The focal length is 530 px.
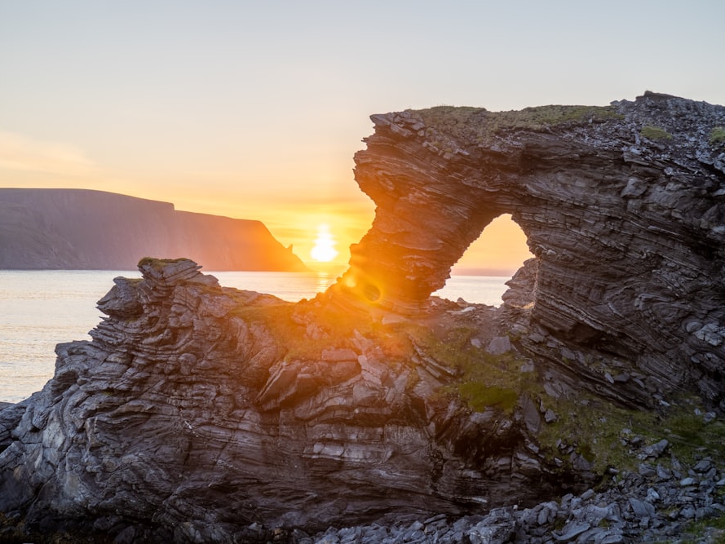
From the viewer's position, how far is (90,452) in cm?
2627

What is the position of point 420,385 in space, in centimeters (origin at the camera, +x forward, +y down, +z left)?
(2564, 546, -278)

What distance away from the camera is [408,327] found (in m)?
29.0

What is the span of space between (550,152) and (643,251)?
6.48 m

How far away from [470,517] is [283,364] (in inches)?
439

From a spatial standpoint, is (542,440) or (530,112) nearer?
(542,440)

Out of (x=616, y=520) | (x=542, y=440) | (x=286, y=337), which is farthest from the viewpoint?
(x=286, y=337)

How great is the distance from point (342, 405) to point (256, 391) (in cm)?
480

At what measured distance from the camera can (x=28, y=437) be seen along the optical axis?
1159 inches

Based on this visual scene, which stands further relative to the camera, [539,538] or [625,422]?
[625,422]

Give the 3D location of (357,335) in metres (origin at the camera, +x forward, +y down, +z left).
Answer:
(28.03, 3.36, 0.27)

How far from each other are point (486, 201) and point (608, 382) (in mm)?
10922

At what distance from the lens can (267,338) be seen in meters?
28.0

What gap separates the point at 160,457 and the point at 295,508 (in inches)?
283

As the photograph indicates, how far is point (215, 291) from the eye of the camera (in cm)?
3015

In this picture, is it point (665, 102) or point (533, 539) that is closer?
point (533, 539)

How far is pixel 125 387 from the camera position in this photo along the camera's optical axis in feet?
91.2

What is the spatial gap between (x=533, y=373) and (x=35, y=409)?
27.5m

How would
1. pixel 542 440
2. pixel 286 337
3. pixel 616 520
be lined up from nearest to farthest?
pixel 616 520
pixel 542 440
pixel 286 337

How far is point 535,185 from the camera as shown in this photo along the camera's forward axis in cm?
2717

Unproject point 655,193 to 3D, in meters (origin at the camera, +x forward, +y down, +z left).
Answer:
(23.85, -3.47, -12.96)

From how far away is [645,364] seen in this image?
81.3ft

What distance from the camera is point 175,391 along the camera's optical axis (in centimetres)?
2755
